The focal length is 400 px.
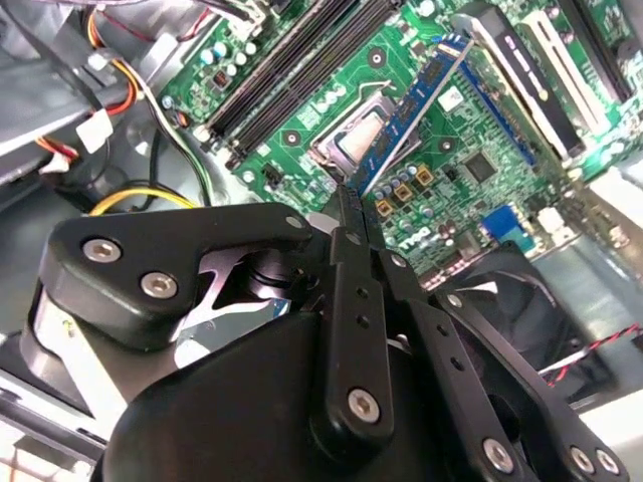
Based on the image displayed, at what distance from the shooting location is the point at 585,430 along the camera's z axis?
0.294 ft

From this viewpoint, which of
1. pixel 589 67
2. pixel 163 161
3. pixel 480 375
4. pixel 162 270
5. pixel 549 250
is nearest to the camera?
pixel 162 270

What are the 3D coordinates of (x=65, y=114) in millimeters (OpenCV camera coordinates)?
(-119, -57, 184)

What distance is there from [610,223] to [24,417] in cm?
33.3

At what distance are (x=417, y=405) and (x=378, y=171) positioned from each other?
0.112 m

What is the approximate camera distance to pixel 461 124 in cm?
26.5

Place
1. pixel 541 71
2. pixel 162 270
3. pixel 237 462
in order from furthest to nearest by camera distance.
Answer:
1. pixel 541 71
2. pixel 162 270
3. pixel 237 462

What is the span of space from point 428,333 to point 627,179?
25.0cm

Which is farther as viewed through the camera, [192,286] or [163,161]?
[163,161]

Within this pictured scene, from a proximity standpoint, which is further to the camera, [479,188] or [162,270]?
[479,188]

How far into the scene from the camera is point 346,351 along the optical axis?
0.074 m

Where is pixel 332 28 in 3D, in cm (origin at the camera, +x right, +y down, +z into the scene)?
(0.7, -12.5, 23.6)

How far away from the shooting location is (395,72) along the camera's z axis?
249mm

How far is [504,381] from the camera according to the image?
0.332 feet

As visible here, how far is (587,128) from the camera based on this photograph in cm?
25.1

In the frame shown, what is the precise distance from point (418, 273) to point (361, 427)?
0.912ft

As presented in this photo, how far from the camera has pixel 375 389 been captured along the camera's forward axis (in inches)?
2.73

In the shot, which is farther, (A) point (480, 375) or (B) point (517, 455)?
(A) point (480, 375)

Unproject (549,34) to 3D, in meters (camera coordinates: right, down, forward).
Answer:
(0.130, -0.115, 0.223)

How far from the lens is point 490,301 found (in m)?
0.234

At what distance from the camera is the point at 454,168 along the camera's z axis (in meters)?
0.281

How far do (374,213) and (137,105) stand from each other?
0.205m

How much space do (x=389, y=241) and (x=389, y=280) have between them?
199 mm
